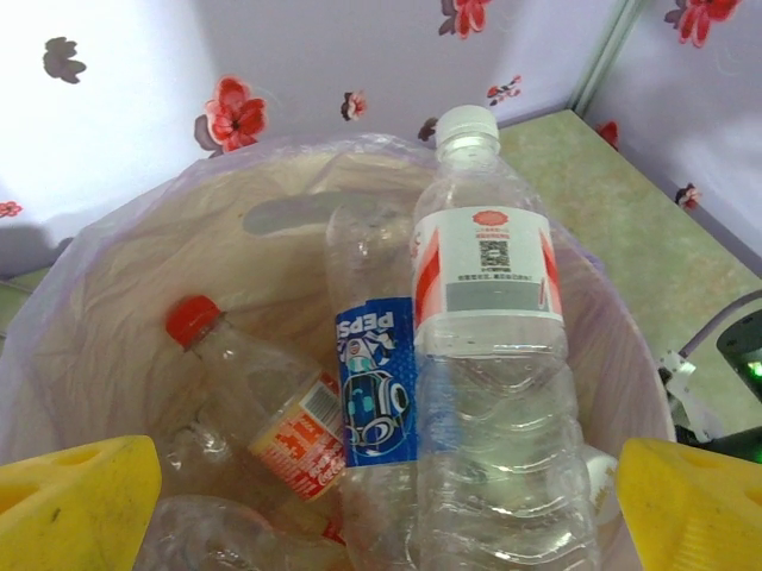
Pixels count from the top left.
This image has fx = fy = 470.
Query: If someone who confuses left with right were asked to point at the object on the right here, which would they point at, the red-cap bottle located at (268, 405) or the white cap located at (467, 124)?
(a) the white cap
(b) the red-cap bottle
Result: b
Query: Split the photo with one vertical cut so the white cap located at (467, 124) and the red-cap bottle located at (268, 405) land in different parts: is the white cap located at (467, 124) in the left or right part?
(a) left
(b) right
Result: b
